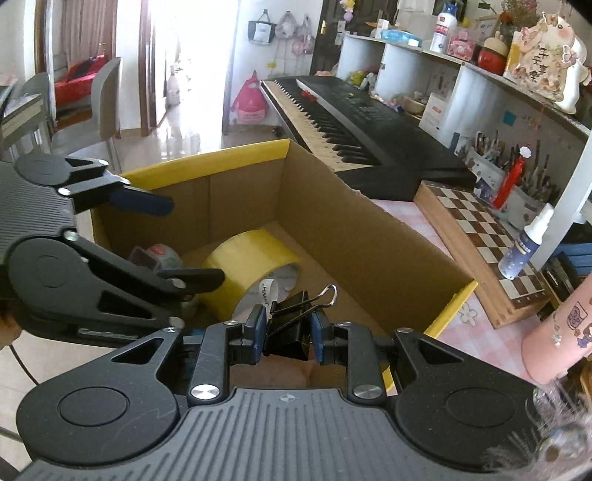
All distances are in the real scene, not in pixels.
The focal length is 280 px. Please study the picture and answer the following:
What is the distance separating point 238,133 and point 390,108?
1.89m

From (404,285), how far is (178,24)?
3.31m

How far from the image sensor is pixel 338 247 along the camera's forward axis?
0.912 ft

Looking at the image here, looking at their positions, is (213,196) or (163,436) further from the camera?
(213,196)

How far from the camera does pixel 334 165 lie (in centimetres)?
49.2

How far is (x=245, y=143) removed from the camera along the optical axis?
222.3 cm

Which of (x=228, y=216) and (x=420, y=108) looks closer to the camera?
(x=228, y=216)

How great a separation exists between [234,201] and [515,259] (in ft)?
1.19

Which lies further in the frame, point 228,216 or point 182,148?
point 182,148

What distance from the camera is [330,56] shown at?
67.31 inches

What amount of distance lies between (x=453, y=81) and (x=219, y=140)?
193.7 cm

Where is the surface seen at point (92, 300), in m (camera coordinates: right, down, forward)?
(-0.076, 0.022, 0.088)

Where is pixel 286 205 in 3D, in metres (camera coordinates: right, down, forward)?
(0.000, -0.049, 0.329)

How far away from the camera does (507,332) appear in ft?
0.91

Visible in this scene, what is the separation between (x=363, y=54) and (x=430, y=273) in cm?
128.5

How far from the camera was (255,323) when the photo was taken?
10.5 centimetres

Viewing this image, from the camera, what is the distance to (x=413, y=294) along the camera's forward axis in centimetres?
21.4

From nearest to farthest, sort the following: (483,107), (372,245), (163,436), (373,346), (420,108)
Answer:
(163,436), (373,346), (372,245), (483,107), (420,108)

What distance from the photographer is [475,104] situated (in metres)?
0.54

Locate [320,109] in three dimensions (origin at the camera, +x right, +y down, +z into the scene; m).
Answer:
(0.101, -0.407, 0.749)

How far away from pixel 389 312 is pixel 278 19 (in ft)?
8.00

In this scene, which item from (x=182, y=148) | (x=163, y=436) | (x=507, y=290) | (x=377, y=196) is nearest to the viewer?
(x=163, y=436)

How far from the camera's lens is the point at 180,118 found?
2587mm
